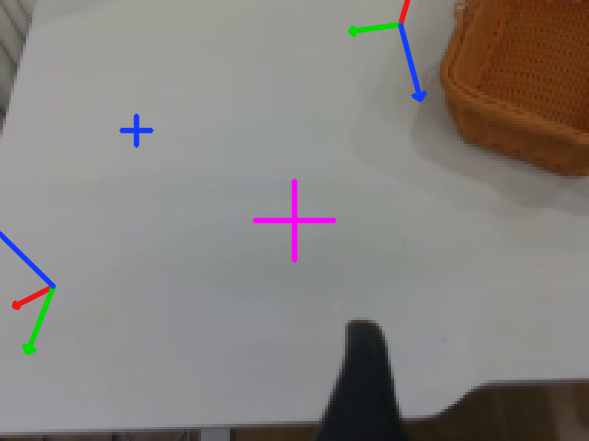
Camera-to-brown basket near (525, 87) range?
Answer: 59.5 cm
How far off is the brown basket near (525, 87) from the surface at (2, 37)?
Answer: 58.6 cm
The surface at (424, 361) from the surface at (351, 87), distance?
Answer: 30.2 cm
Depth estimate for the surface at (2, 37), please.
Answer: 65.4 cm
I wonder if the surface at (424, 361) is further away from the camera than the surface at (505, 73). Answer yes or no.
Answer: no
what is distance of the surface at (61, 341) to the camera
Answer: 48.5 cm
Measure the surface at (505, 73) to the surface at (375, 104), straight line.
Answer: 14.1 cm
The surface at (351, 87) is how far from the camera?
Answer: 61.1 cm
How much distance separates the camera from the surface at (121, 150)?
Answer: 57.5 cm
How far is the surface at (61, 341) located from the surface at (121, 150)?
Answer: 19.9 cm
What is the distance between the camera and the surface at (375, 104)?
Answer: 60.1 cm
